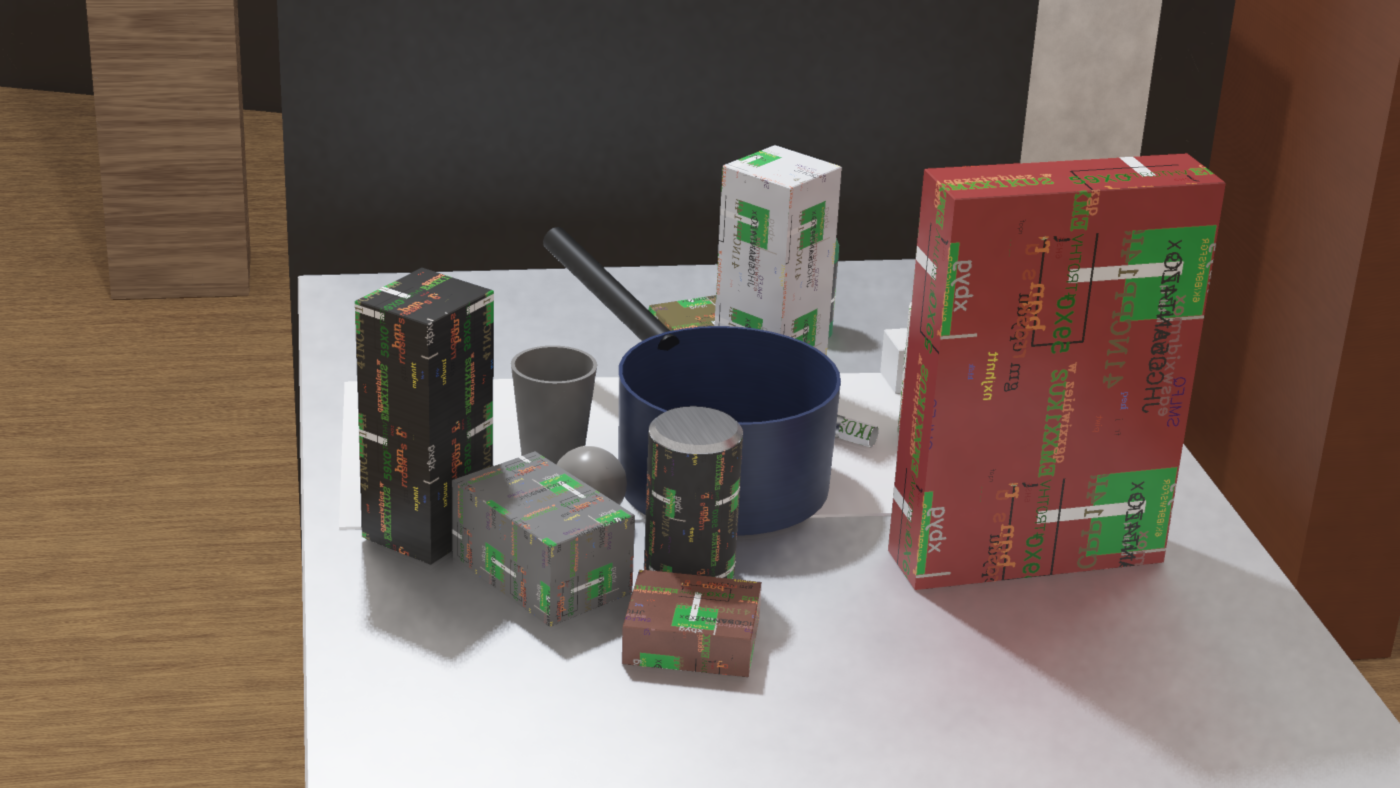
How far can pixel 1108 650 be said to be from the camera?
1512 mm

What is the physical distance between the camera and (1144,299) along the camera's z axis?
1.511 metres

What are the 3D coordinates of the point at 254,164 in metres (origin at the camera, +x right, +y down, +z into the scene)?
(-0.911, -0.469, 4.449)

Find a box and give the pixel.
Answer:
[422, 406]

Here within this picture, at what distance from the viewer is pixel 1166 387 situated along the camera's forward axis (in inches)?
61.04

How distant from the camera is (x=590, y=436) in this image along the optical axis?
5.765 ft

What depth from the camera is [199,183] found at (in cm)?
375.7

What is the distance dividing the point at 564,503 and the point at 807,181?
362 mm

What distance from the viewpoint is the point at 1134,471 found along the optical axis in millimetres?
1576

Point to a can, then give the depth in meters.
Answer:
(693, 492), 1.509 meters

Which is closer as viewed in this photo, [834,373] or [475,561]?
[475,561]

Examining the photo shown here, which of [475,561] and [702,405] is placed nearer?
[475,561]

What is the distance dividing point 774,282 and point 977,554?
308mm

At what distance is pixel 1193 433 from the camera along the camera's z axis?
3213 millimetres

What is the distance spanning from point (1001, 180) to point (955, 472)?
0.211 m

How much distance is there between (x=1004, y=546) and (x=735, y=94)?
0.718 metres

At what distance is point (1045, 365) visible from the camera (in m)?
1.514

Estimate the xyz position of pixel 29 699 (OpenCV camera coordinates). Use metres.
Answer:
(-0.848, 0.386, 2.750)

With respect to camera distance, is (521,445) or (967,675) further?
(521,445)
